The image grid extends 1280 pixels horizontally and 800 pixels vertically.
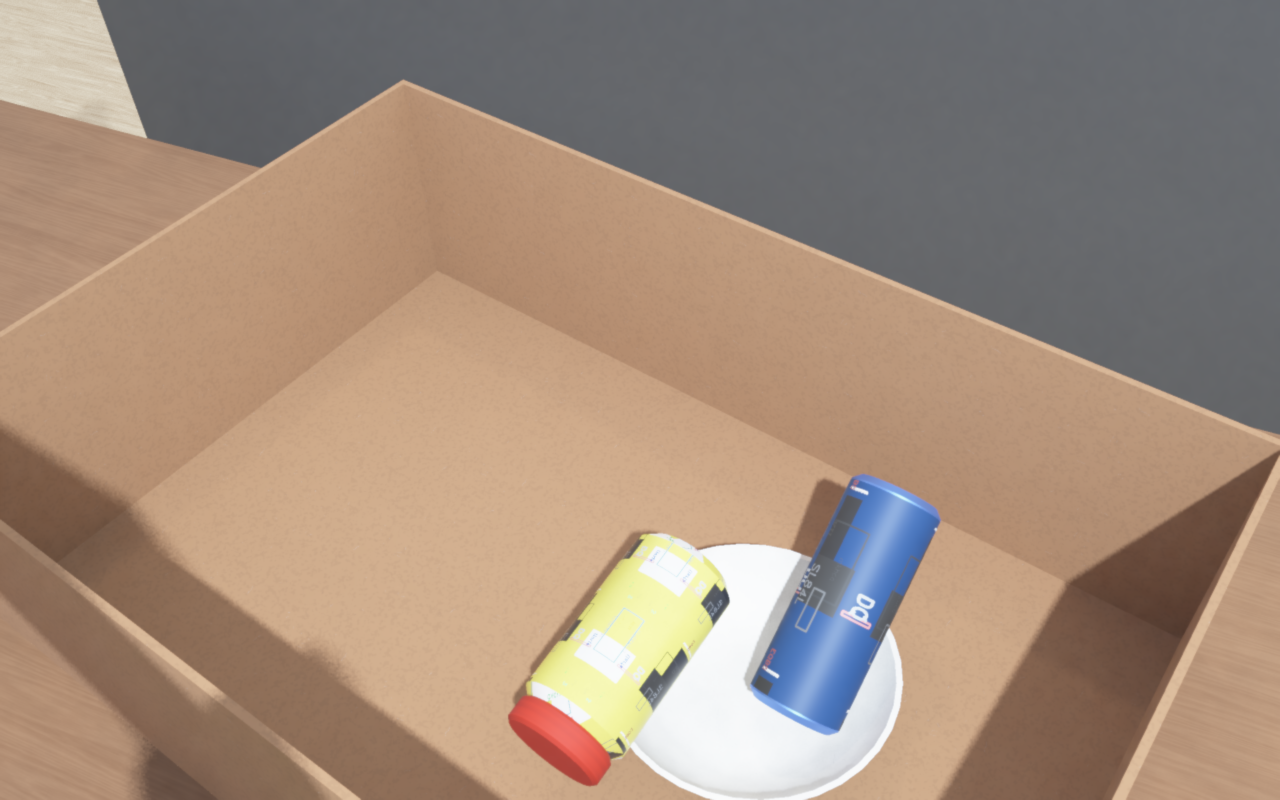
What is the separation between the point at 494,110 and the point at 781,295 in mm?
622

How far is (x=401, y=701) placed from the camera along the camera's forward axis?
69.0 centimetres

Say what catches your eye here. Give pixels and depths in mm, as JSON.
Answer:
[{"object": "jar", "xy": [620, 657], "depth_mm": 594}]

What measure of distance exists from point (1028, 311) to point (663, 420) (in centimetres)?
48.6

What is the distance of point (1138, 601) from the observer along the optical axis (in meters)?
0.710

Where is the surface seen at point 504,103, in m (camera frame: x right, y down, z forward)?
(-0.140, -0.306, 1.249)

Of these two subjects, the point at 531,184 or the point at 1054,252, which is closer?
the point at 531,184

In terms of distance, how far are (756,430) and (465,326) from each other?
0.785ft

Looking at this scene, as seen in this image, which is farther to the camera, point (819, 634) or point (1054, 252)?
point (1054, 252)

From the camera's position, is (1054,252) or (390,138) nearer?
(390,138)

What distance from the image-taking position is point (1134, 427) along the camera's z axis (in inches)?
25.03

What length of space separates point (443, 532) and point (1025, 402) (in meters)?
0.365

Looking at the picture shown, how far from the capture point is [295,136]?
1413 mm

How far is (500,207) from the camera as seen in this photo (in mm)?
858

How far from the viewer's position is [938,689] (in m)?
0.688

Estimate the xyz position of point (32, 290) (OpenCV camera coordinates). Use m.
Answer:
(-0.481, -0.087, 0.958)

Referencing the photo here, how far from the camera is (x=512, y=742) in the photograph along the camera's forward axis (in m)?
0.670

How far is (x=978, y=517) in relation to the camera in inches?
29.54
